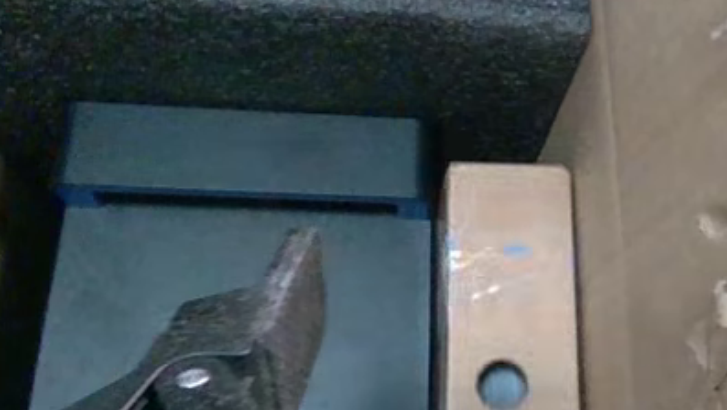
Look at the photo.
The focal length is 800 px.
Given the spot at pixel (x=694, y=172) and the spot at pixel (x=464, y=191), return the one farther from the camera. Depth comparison of the spot at pixel (x=694, y=172) and the spot at pixel (x=464, y=191): the farther is the spot at pixel (x=464, y=191).
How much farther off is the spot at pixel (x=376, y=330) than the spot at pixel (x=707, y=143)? With the spot at pixel (x=707, y=143) set to zero depth, the spot at pixel (x=376, y=330) sits at 155 mm.
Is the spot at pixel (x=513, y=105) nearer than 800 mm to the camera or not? Yes.
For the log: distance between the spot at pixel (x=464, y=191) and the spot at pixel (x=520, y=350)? Measured point to point, the spot at pixel (x=464, y=191) and the spot at pixel (x=520, y=350) are 65 mm apart.
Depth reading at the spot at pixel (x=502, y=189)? Along the camera's viewing axis, the spot at pixel (x=502, y=189) is 309 mm out.
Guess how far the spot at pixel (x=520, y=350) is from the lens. The distance between the camera and the spot at pixel (x=520, y=350) comes out to 287 mm.
